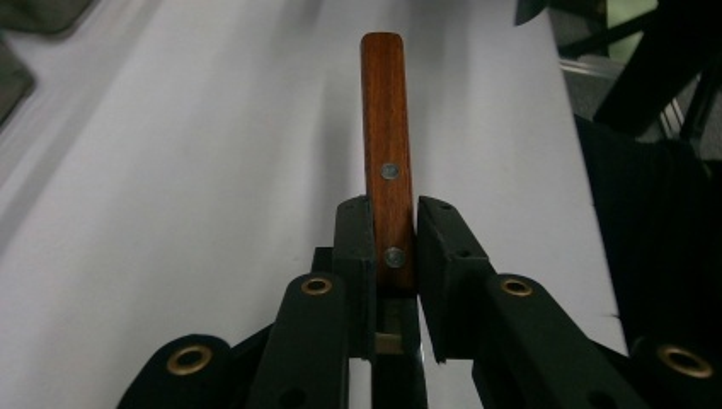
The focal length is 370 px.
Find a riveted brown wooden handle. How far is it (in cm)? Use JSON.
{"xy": [382, 45], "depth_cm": 12.1}
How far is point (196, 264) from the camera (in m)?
0.140
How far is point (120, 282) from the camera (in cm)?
13.4
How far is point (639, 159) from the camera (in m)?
0.285
